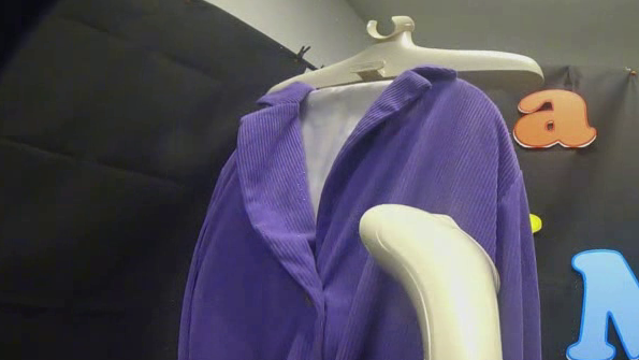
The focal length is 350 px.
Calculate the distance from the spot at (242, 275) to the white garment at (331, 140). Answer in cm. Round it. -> about 18 centimetres
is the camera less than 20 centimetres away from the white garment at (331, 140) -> no
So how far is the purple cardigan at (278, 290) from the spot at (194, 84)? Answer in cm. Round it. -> about 93 centimetres
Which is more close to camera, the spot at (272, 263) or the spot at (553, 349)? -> the spot at (272, 263)
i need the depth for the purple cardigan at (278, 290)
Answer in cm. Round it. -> about 30 centimetres
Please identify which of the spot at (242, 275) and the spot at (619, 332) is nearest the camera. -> the spot at (242, 275)
